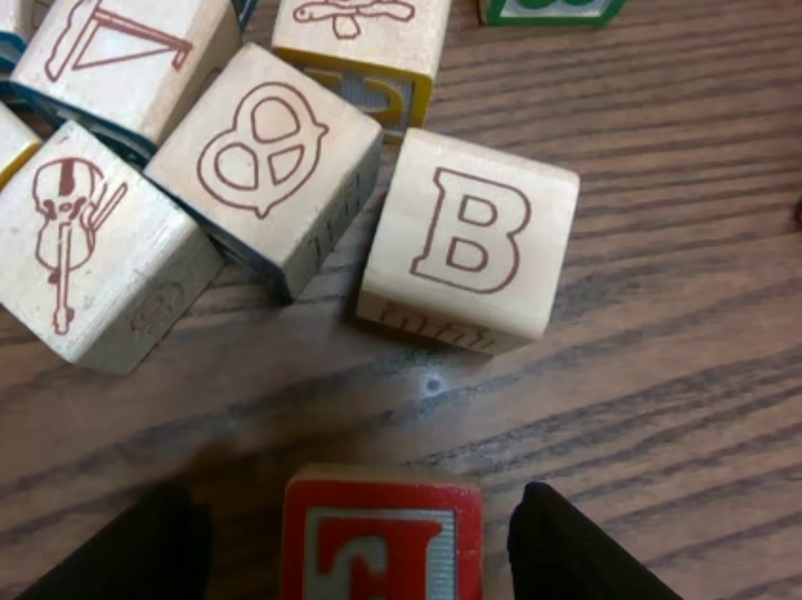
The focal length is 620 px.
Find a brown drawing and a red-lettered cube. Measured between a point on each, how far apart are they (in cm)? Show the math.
Brown drawing: pixel (259, 158), depth ≈ 10.3 cm
Red-lettered cube: pixel (382, 525), depth ≈ 8.8 cm
Offset in the image plane ≈ 5.9 cm
Depth offset = 10.3 - 8.8 = 1.5 cm
Distance = sqrt(offset in the image plane^2 + depth offset^2) = sqrt(5.9^2 + 1.5^2) = 6.1 cm
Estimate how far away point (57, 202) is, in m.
0.101
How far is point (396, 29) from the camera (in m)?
0.108
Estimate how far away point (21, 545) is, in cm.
12.0
